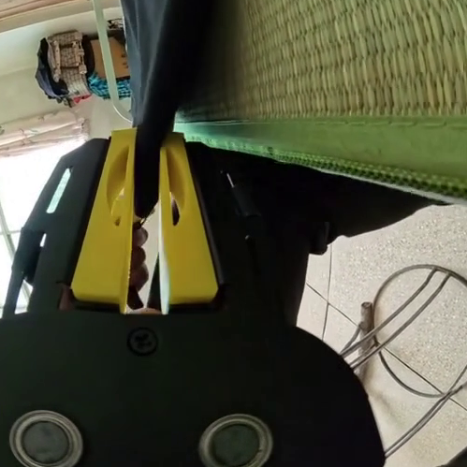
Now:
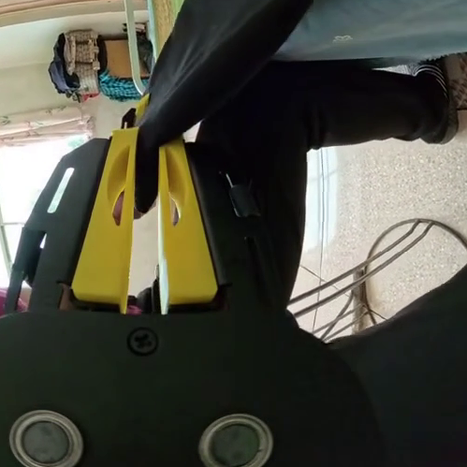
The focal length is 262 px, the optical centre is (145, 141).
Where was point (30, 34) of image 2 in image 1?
[12, 41]
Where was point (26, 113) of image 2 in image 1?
[20, 121]
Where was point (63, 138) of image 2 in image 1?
[58, 144]
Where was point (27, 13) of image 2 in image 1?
[5, 21]
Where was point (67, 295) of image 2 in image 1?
on the gripper
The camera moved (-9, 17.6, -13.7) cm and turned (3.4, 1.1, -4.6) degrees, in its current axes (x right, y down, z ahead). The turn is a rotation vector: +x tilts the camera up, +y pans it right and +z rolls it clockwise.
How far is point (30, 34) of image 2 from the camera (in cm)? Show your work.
Match in image 1: (12, 41)
Lens distortion: too large to triangulate
Depth: about 253.6 cm
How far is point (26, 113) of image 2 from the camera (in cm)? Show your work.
Match in image 1: (20, 121)
Lens distortion: too large to triangulate
Depth: about 340.3 cm
